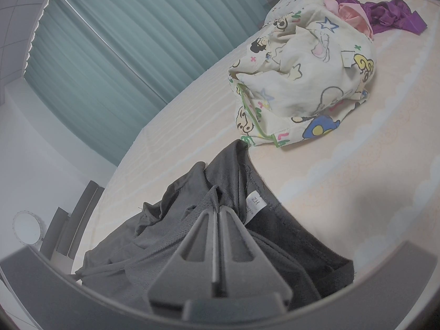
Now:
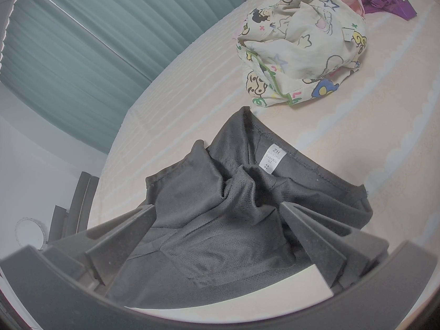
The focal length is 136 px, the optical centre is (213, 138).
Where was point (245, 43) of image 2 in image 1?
[237, 75]
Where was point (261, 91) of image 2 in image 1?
[249, 128]
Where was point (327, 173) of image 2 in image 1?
[307, 237]
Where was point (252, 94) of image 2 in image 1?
[241, 131]
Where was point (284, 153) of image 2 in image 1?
[263, 204]
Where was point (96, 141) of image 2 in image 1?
[109, 154]
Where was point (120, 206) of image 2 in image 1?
[113, 223]
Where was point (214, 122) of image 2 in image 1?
[205, 156]
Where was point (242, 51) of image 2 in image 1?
[234, 85]
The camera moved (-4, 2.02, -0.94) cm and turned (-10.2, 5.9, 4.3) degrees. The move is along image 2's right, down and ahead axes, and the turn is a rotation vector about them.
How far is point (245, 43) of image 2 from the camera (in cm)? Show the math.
Match in image 1: (237, 75)
Lens distortion: too large to triangulate
Depth by eye ≈ 17.4 cm
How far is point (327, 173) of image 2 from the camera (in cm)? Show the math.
Match in image 1: (307, 237)
Lens distortion: too large to triangulate
Depth by eye ≈ 10.1 cm
